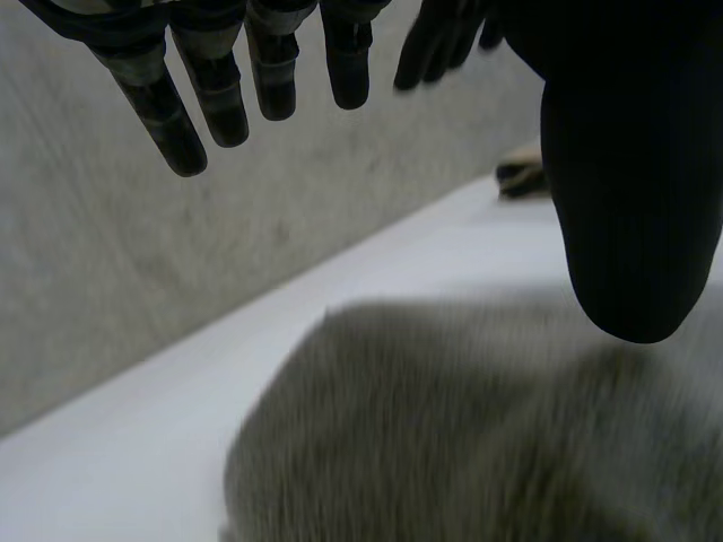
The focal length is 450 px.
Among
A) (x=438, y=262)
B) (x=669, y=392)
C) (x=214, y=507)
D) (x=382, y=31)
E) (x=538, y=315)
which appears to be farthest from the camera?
(x=382, y=31)

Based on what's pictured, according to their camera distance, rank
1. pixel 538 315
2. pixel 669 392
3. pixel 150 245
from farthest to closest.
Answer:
pixel 150 245 > pixel 538 315 > pixel 669 392

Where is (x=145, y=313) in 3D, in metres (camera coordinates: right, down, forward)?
(-0.286, 0.051, 0.581)

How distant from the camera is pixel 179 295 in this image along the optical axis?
0.602 metres

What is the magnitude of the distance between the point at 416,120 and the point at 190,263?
0.473 meters

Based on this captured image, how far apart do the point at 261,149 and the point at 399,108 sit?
275 mm

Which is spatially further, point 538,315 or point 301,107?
point 301,107

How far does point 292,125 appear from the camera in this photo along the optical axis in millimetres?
678

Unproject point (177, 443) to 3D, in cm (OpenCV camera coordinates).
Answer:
(-13.4, 12.2, 31.9)

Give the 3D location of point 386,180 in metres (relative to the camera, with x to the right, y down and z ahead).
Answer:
(0.042, -0.166, 0.778)

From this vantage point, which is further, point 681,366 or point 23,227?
point 23,227

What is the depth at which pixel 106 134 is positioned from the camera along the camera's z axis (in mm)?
549

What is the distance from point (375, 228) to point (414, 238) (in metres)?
0.161

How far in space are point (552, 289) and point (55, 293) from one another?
547mm

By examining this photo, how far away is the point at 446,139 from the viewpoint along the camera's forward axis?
84.9cm

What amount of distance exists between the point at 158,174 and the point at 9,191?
0.161 m

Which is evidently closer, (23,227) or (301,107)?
(23,227)

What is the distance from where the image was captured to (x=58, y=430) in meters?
0.455

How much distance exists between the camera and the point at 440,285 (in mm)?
408

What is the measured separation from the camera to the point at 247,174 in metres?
0.647

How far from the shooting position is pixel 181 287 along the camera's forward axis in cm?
60.4

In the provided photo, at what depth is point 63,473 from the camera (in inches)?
13.67

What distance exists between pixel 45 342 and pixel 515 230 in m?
0.557
